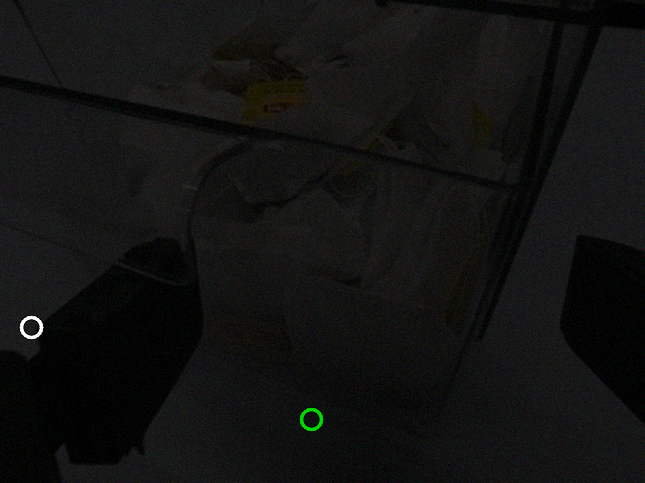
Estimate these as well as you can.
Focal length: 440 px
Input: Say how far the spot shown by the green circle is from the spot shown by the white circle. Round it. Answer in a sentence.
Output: The estimated distance from the spot shown by the white circle to the spot shown by the green circle is 12 cm.
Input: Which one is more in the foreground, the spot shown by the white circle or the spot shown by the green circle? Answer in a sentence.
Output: In the depth comparison of the spot shown by the white circle and the spot shown by the green circle, the closer one is the spot shown by the green circle.
